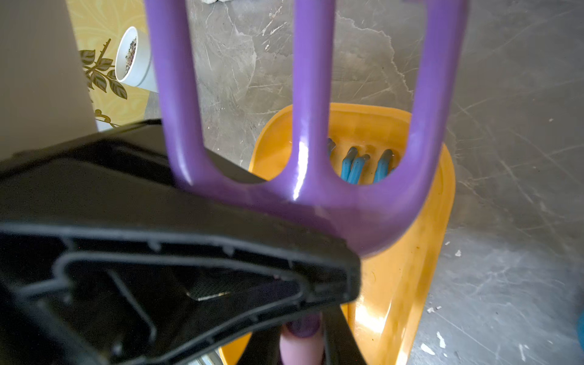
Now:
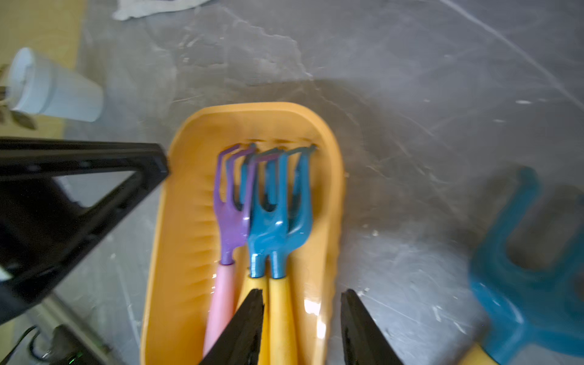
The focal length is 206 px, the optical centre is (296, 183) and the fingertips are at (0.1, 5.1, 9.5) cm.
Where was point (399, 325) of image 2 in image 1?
[472, 352]
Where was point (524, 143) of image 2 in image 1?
out of view
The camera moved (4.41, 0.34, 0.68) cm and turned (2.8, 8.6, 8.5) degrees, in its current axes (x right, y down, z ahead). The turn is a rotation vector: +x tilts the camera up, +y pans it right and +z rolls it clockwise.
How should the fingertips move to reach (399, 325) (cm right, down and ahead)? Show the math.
In image 1: (472, 352)
Lens distortion: small
With the camera's turn undone = (472, 352) rotated by (-2.8, -8.6, -8.5) degrees = (450, 325)
Shift in x = 450 − 399 = 51 px
Pixels from centre = 450 − 296 = 154 px
Depth = (focal length × move right − pixels from centre × move ahead) ÷ shift = (206 × 4.41 − 154 × 0.68) ÷ 51 = (908.46 − 104.72) ÷ 51 = 803.74 ÷ 51 = 15.8 cm
Right of the camera ≈ 7.8 cm
Down from the camera ≈ 10.2 cm
From the fingertips = (right, down, depth) − fingertips = (7.8, 10.2, 15.8) − (0.1, 5.1, 9.5) = (7.7, 5.1, 6.3) cm
Would closing now pinch that exact spot? no
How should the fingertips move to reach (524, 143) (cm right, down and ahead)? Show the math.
In image 1: out of view, so can't triangulate
Depth ≈ 14.0 cm
Right of the camera ≈ 15.6 cm
Down from the camera ≈ -2.6 cm
From the fingertips = (right, down, depth) − fingertips = (15.6, -2.6, 14.0) − (0.1, 5.1, 9.5) = (15.5, -7.7, 4.5) cm
Would closing now pinch that exact spot? no
